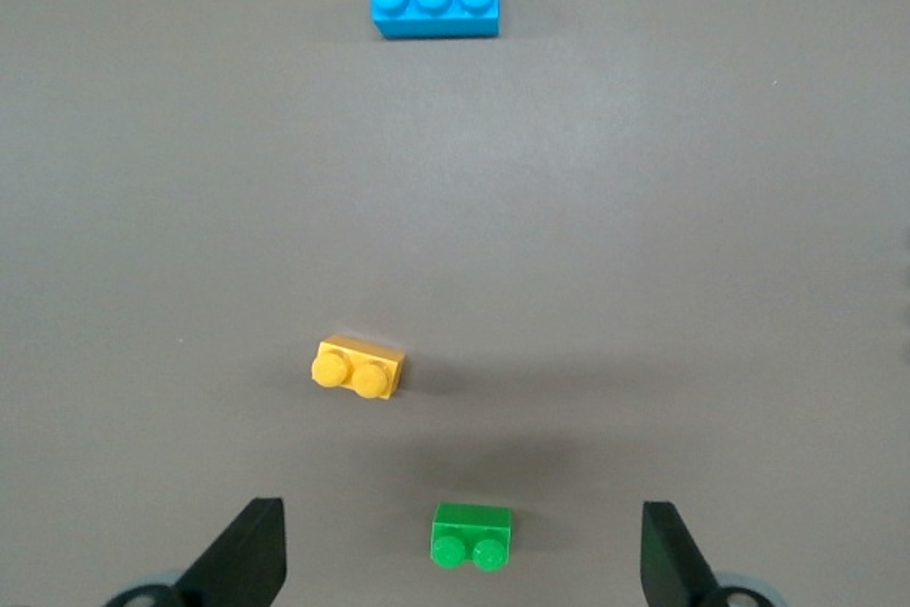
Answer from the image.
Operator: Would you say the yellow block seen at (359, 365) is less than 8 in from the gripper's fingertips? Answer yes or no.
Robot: No.
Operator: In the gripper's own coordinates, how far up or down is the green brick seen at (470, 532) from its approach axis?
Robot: 6.3 in down.
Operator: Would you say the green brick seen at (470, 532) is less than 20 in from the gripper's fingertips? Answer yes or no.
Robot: Yes.
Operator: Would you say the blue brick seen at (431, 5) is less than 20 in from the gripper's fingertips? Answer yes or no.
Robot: Yes.
